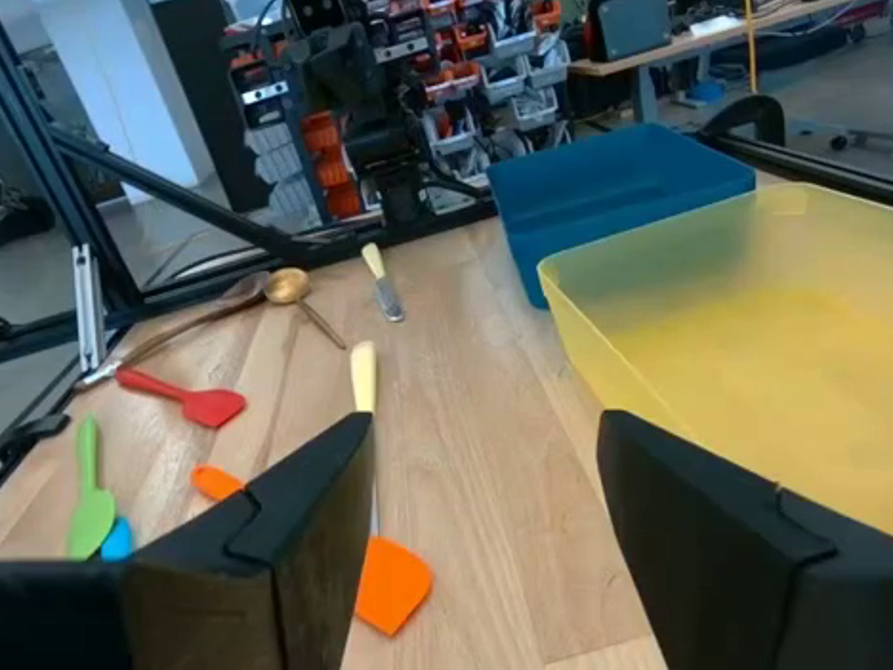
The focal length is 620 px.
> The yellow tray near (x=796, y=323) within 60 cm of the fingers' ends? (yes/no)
Yes.
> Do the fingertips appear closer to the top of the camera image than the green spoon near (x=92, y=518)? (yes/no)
Yes.
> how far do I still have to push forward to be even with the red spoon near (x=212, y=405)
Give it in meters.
0.344 m.
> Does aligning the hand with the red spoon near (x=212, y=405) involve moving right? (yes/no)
No.
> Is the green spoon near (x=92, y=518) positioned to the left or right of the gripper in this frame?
Left.
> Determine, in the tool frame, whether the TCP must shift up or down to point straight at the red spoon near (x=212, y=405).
Down.
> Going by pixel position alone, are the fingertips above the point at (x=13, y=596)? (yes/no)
Yes.
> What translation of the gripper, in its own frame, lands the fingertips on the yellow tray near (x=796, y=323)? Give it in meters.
0.221 m right; 0.075 m down; 0.263 m forward.
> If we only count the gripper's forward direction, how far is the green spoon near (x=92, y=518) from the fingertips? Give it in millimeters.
229 mm.
